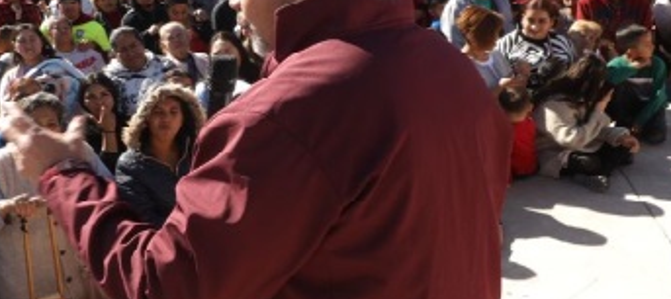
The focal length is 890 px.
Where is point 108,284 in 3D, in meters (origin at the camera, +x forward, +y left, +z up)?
(1.42, 0.37, -0.22)

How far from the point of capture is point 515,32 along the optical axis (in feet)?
21.7

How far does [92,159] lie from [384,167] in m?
0.69

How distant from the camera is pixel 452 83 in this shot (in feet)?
4.81

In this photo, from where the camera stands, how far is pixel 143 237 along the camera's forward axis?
1386 millimetres

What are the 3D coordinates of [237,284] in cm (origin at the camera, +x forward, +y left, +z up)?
(130, 14, -20)

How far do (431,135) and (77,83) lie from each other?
538 cm

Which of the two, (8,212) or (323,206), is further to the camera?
(8,212)

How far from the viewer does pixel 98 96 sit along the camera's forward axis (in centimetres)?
572

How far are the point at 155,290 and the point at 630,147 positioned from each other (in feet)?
16.9

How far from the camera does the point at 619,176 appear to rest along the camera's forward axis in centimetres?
603

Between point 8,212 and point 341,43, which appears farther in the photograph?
point 8,212

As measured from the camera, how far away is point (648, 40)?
6699 mm

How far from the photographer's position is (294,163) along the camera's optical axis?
4.14 feet

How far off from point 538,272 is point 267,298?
3.36 meters

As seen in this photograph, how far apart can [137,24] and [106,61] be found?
2.77 feet

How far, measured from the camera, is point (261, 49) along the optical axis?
166 centimetres

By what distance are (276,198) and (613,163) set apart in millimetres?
5140

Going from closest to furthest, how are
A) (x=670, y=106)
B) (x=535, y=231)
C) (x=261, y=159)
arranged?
1. (x=261, y=159)
2. (x=535, y=231)
3. (x=670, y=106)

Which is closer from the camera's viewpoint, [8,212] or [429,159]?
[429,159]

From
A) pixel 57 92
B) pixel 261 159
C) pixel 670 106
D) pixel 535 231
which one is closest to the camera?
pixel 261 159

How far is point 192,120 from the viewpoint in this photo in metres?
4.05

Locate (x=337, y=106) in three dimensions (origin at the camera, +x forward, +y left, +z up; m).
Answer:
(1.29, 0.00, 0.06)
